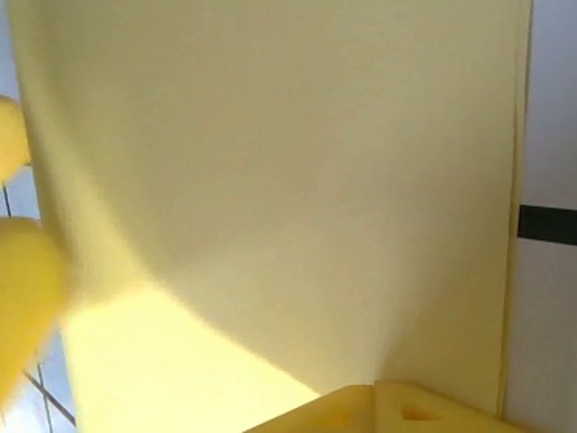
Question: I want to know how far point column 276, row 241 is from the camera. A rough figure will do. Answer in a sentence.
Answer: It's 11 centimeters away.

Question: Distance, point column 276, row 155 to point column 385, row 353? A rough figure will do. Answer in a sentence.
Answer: The distance is about 4 centimeters.

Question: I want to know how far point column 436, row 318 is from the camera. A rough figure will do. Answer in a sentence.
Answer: I'd say 8 centimeters.

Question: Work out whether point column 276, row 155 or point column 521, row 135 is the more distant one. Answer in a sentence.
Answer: Point column 276, row 155 sits farther back.

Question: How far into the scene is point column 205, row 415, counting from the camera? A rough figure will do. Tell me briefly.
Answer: 14 centimeters.

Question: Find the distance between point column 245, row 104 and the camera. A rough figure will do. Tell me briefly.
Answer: Roughly 10 centimeters from the viewpoint.

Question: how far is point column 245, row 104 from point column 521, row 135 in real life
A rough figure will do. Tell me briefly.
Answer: Straight line: 5 centimeters.

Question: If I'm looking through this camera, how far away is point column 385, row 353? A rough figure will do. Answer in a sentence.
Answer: It's roughly 9 centimeters from the lens.

